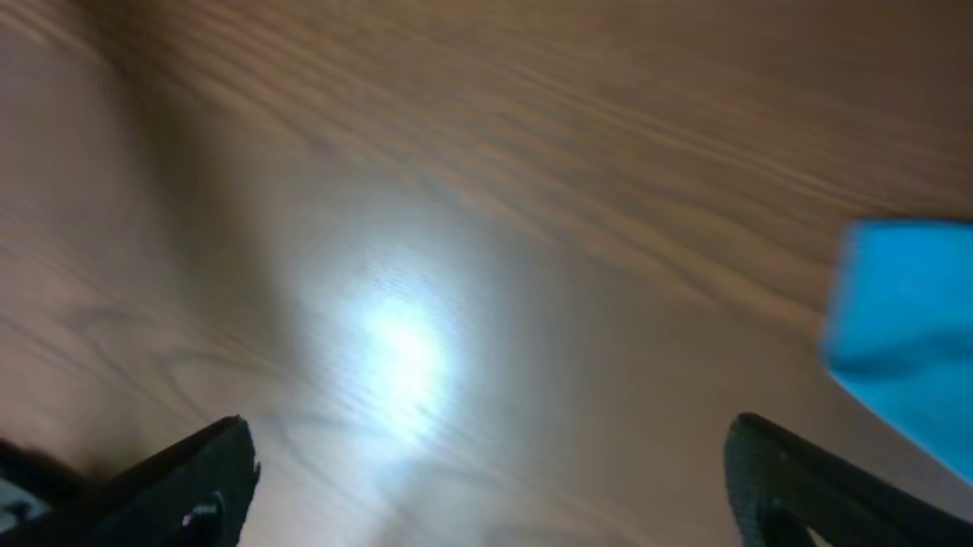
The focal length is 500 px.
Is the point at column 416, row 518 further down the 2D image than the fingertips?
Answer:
yes
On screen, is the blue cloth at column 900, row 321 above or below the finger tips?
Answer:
above
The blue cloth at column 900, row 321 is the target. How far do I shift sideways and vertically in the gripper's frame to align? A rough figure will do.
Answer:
23 cm to the right / 6 cm down
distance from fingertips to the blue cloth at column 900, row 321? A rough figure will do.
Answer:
28 cm
